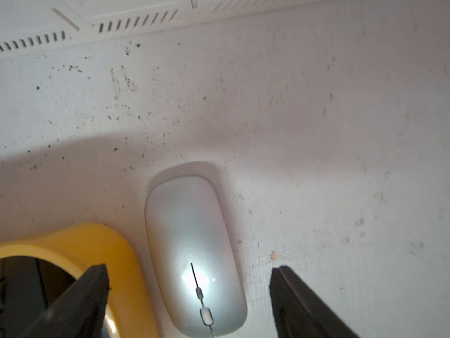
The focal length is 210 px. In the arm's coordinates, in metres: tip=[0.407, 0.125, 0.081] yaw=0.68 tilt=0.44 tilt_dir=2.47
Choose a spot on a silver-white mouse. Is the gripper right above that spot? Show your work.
Silver-white mouse: pixel (192, 253)
Where the gripper would land: (203, 233)
Error right in the image ≈ -0.007 m
Error up in the image ≈ -0.012 m
Image right, in the arm's axes = (cos(yaw), sin(yaw)) = (cos(0.68), sin(0.68)) = (0.778, 0.629)
Image up, in the arm's axes = (-sin(yaw), cos(yaw)) = (-0.629, 0.778)
Move = error right * image right + error up * image up = -0.007 * (0.778, 0.629) + (-0.012) * (-0.629, 0.778) = (0.002, -0.014) m
Goal = tip + move = (0.407, 0.125) + (0.002, -0.014) = (0.409, 0.111) m
Length of the move = sqrt(0.002^2 + (-0.014)^2) = 0.014 m
Lined up (within 0.02 m)? 0.014 < 0.02, so yes
